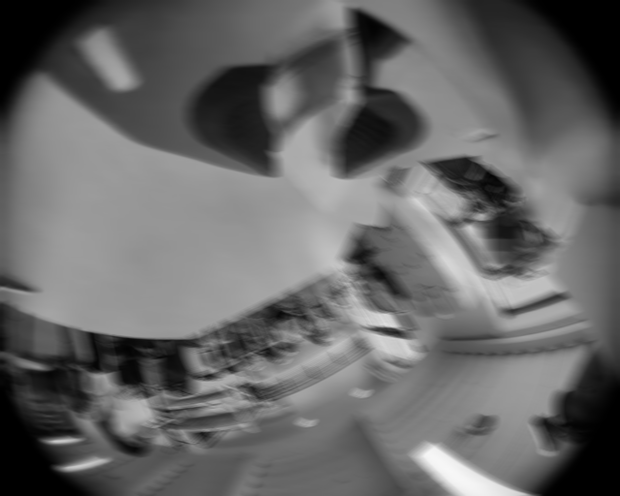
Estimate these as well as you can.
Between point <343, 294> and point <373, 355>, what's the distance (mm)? 2903 mm
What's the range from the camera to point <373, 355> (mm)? 4913 mm
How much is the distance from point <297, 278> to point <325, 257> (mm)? 167 mm
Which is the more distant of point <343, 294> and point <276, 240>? Point <343, 294>
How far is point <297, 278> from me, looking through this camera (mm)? 675 mm
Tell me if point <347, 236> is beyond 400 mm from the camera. Yes
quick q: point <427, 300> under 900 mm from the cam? No
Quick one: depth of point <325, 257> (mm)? 623 mm
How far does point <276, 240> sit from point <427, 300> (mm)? 2152 mm
